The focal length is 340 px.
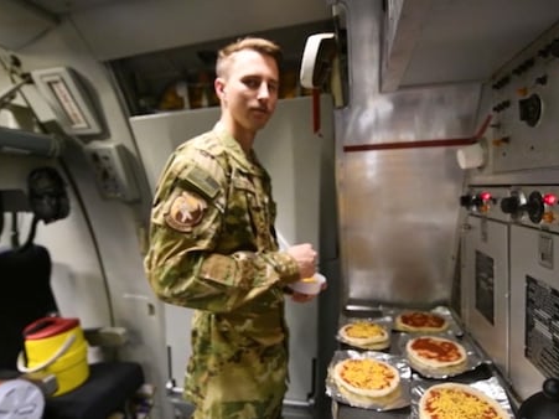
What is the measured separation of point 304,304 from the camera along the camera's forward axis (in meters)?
1.72

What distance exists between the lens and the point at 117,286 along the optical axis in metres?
2.21

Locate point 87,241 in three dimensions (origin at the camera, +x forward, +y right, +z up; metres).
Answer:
(2.20, -1.29, -0.21)

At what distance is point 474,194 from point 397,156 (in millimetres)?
330

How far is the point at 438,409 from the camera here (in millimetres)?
917

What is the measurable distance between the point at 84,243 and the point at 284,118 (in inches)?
63.2

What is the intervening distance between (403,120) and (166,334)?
1.62 metres

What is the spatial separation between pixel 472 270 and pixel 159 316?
175 centimetres

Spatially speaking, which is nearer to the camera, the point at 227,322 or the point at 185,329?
the point at 227,322

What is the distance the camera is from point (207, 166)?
101cm

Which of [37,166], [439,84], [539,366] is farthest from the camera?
[37,166]

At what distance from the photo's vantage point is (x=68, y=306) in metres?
2.35

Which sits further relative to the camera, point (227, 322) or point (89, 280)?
point (89, 280)

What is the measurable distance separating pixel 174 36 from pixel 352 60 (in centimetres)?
86

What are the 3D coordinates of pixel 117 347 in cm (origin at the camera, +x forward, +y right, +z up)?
(225, -110, -94)

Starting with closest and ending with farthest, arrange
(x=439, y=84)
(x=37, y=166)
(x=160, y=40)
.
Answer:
(x=439, y=84) < (x=160, y=40) < (x=37, y=166)

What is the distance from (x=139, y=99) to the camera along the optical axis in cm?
188

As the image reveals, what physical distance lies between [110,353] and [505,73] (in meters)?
2.59

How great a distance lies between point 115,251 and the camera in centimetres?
216

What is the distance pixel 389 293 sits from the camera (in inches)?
65.8

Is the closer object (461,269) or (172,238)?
(172,238)

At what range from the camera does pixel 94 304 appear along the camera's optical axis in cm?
226

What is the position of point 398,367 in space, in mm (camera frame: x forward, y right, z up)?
(1162, 383, -515)
